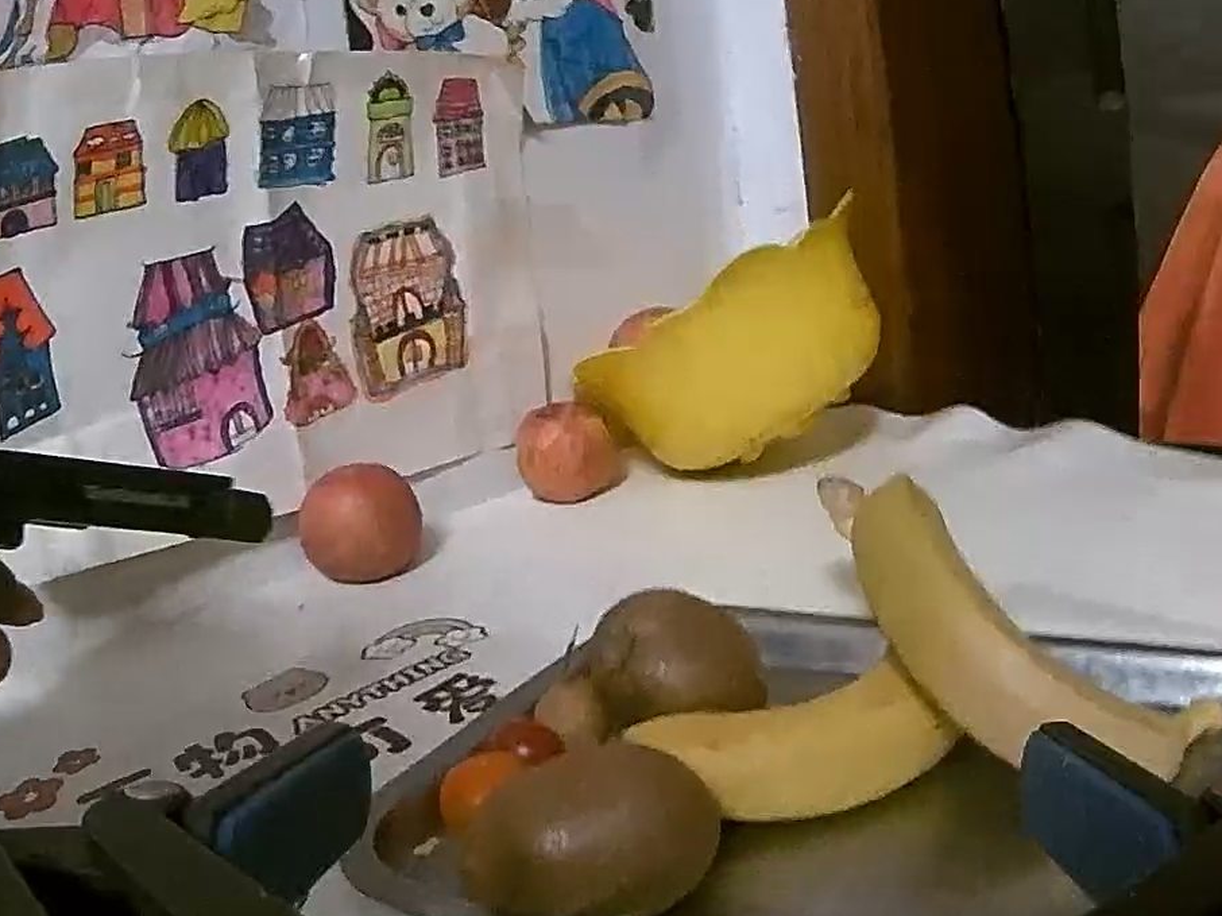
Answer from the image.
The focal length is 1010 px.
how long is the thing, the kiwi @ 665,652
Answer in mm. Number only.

60

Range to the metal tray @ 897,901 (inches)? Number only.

9.7

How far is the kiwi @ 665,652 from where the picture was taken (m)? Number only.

0.311

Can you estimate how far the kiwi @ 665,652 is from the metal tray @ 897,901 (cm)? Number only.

10.6

